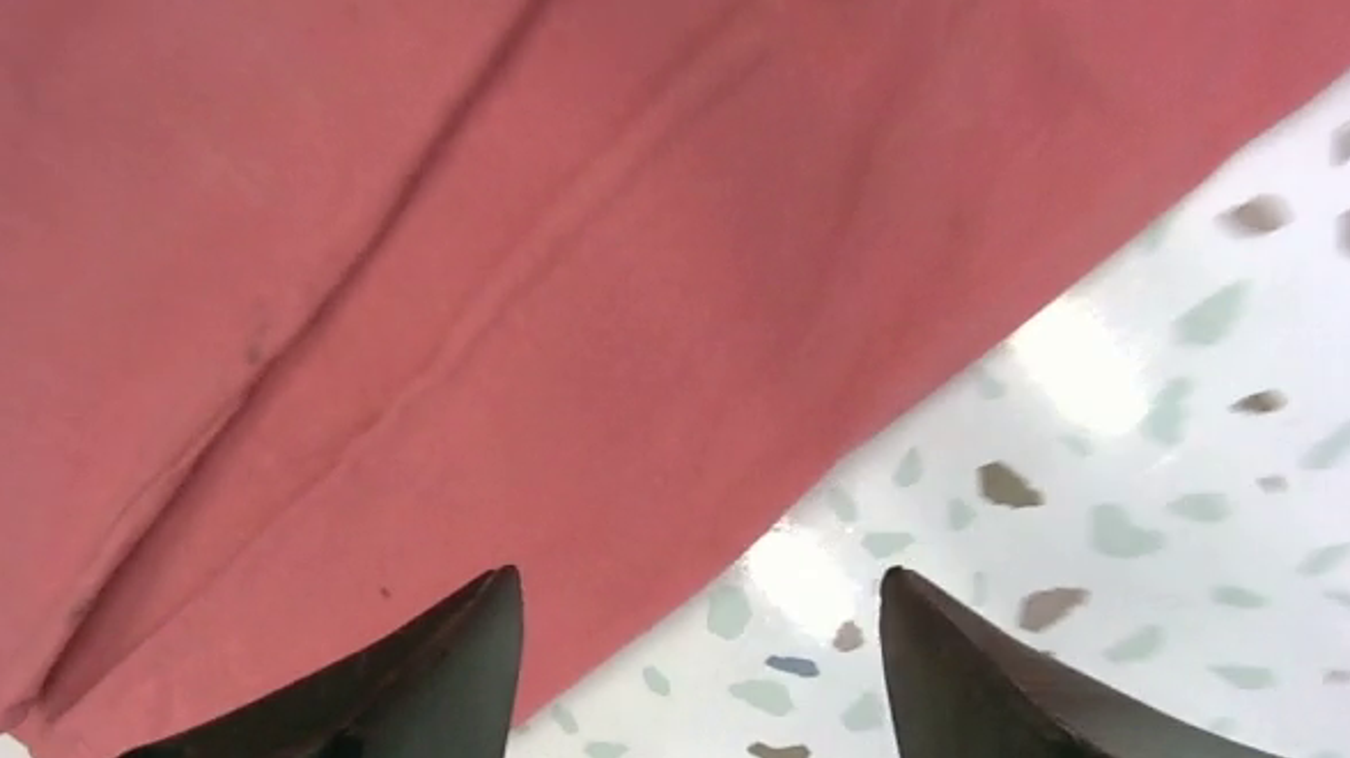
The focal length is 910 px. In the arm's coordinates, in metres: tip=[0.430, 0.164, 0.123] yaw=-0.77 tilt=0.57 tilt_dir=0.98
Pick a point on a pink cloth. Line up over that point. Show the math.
Pink cloth: pixel (409, 256)
Going straight down, the gripper lands at: (749, 423)
Gap right in the picture ~ -0.098 m
Gap up in the picture ~ 0.046 m
Picture right, in the arm's axes = (cos(yaw), sin(yaw)) = (cos(-0.77), sin(-0.77)) = (0.718, -0.696)
Picture up, in the arm's axes = (-sin(yaw), cos(yaw)) = (0.696, 0.718)
Move = gap right * picture right + gap up * picture up = -0.098 * (0.718, -0.696) + 0.046 * (0.696, 0.718) = (-0.038, 0.101) m
Target = tip + move = (0.430, 0.164) + (-0.038, 0.101) = (0.392, 0.265) m
Length of the move = sqrt((-0.038)**2 + 0.101**2) = 0.108 m
Lined up to begin with (within 0.02 m)? 0.108 >= 0.02, so no
